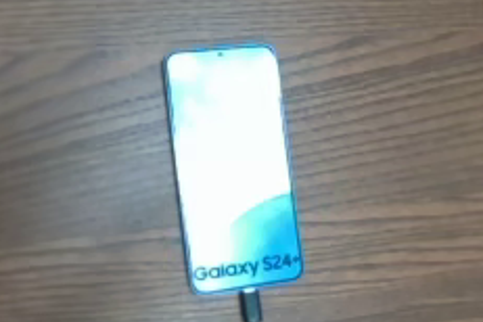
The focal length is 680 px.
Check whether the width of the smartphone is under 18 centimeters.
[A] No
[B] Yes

[B]

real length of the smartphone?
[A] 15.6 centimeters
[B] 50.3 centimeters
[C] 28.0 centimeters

[A]

